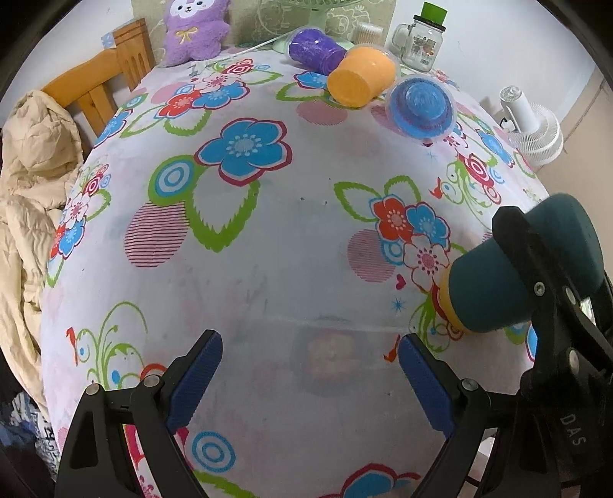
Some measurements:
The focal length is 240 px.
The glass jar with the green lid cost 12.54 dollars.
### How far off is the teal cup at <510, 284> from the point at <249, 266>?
around 15 centimetres

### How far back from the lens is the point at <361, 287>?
around 14 centimetres

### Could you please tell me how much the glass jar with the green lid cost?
The glass jar with the green lid cost 12.54 dollars.

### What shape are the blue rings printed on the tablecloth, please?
Round, like concentric circles

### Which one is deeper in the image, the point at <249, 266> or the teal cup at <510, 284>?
the point at <249, 266>

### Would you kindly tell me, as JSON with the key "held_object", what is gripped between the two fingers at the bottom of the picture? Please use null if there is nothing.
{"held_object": null}

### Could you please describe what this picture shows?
A robot gripper with two open fingers is above a table covered with a floral cloth, with several colourful cups, a purple plush toy and a glass jar with a green lid around it.

